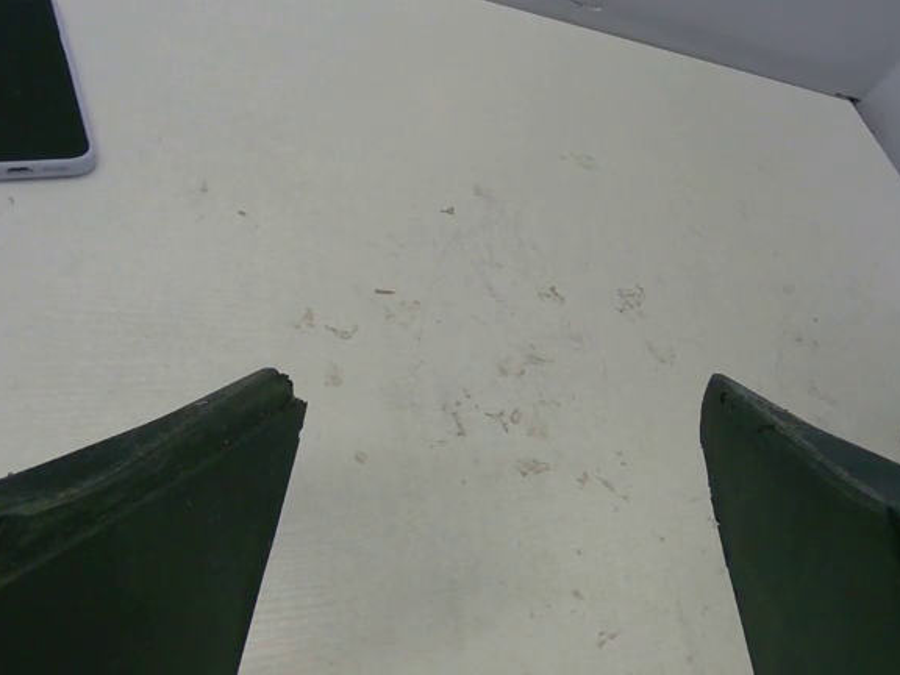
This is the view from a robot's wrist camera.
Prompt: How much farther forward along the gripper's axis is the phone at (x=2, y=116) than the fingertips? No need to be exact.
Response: 23 cm along the approach axis.

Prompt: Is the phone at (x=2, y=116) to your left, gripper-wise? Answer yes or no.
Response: yes

